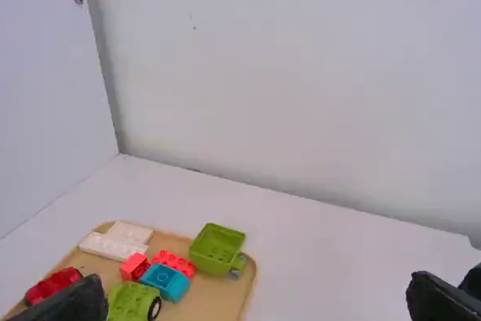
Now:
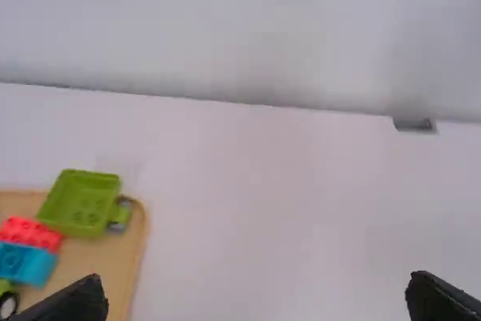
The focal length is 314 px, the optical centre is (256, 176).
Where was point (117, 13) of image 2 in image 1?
[258, 127]
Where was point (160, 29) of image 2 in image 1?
[285, 141]
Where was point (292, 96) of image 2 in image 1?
[377, 204]
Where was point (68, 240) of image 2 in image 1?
[198, 274]
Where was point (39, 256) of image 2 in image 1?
[181, 279]
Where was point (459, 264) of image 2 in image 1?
out of view
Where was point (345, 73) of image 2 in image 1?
[426, 191]
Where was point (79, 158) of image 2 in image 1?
[210, 220]
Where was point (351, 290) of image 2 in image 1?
out of view
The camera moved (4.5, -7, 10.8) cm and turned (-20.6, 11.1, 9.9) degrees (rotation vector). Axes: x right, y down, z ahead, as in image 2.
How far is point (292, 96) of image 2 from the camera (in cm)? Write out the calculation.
Match in image 1: (377, 204)
Lens distortion: small
Without the rotation = (377, 204) rotated by (20.6, -11.1, -9.9) degrees = (308, 74)
Disparity in y = 74 − 96 = -22 px
Pixels from centre = 74 − 176 = -102 px
Depth = (focal length × move down − pixels from centre × move ahead) ÷ disparity = (314 × (-7) − (-102) × 10.8) ÷ (-22) = (-2198 − (-1101.6)) ÷ (-22) = -1096.4 ÷ (-22) = 49.8 cm
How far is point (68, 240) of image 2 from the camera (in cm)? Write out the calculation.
Match in image 1: (198, 274)
Lens distortion: small
Without the rotation = (198, 274) rotated by (20.6, -11.1, -9.9) degrees = (145, 174)
Disparity in x = 145 − 68 = 77 px
Pixels from centre = 145 − 256 = -111 px
Depth = (focal length × move right − pixels from centre × move ahead) ÷ disparity = (314 × 4.5 − (-111) × 10.8) ÷ 77 = (1413 − (-1198.8)) ÷ 77 = 2611.8 ÷ 77 = 33.9 cm
